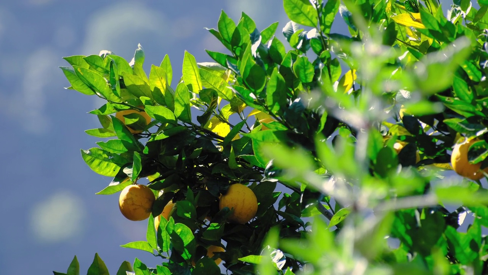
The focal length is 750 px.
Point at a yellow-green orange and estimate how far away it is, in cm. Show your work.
Pixel: (239, 203)
Edges: (230, 185), (249, 220)
Span in pixels = √((249 - 230)² + (220 - 185)²) = 40 px
Physical span ≈ 7.5 cm
Distance from the camera = focal length · physical span / span in pixels = 750 · 7.5 / 40 = 140.6 cm
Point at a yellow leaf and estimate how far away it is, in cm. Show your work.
Pixel: (409, 20)
Edges: (391, 16), (425, 26)
Span in pixels = √((425 - 391)² + (26 - 16)²) = 35 px
Physical span ≈ 7.4 cm
Distance from the camera = focal length · physical span / span in pixels = 750 · 7.4 / 35 = 158.6 cm
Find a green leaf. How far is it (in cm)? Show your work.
Pixel: (442, 66)
Edges: (419, 87), (468, 39)
Span in pixels = √((468 - 419)² + (87 - 39)²) = 69 px
Physical span ≈ 6.8 cm
Distance from the camera = focal length · physical span / span in pixels = 750 · 6.8 / 69 = 73.9 cm
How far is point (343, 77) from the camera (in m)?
1.295
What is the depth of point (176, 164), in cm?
145.1
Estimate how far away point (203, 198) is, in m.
1.450
